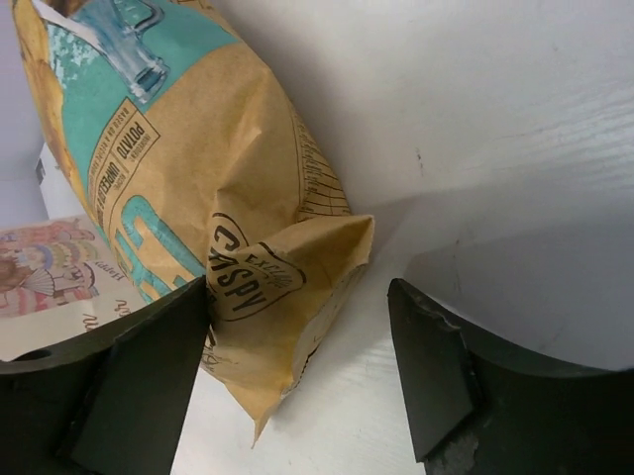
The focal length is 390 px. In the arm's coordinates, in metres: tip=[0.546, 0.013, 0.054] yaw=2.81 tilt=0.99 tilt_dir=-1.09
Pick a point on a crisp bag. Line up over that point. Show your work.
Crisp bag: at (185, 152)
Going straight down, the gripper lands at: (300, 286)
Error right in the picture ≈ -0.037 m
Error up in the picture ≈ 0.050 m
Picture right, in the arm's axes = (cos(yaw), sin(yaw)) = (cos(2.81), sin(2.81)) = (-0.946, 0.326)
Picture up, in the arm's axes = (-sin(yaw), cos(yaw)) = (-0.326, -0.946)
Move = error right × picture right + error up × picture up = -0.037 × (-0.946, 0.326) + 0.050 × (-0.326, -0.946) = (0.019, -0.059) m
Target = tip + move = (0.546, 0.013) + (0.019, -0.059) = (0.565, -0.046) m
Length of the move = √(0.019² + (-0.059)²) = 0.062 m
Lined up before moving (within 0.02 m)? 0.062 ≥ 0.02, so no
